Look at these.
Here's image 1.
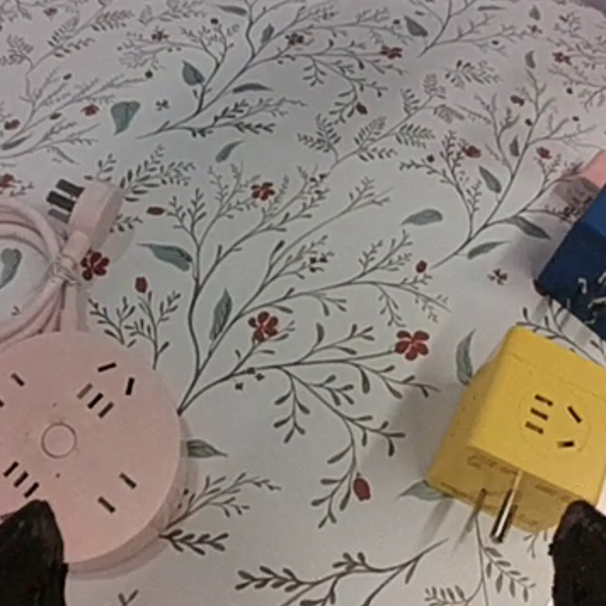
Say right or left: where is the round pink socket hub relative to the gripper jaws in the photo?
left
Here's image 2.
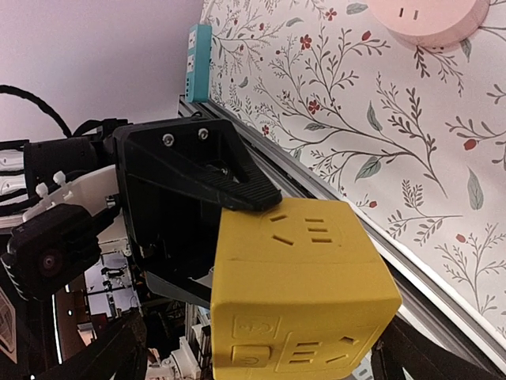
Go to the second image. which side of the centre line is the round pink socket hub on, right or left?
right
